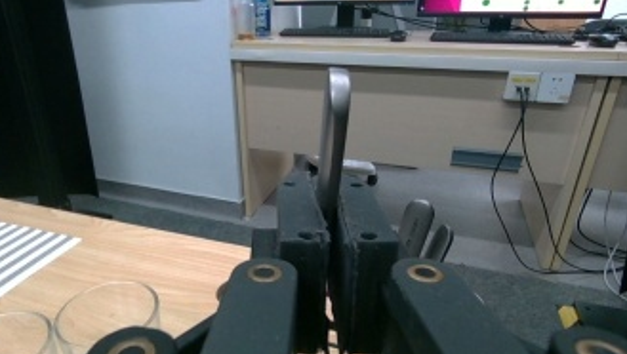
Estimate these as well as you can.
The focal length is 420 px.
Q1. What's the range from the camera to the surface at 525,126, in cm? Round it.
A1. 133 centimeters

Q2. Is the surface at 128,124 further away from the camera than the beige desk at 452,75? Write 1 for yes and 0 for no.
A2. 1

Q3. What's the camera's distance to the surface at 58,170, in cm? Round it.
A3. 158 centimeters

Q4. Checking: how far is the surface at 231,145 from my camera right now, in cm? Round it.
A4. 165 centimeters

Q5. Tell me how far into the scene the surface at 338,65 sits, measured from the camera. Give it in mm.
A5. 1429 millimeters

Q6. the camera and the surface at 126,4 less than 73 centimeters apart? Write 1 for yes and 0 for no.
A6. 0

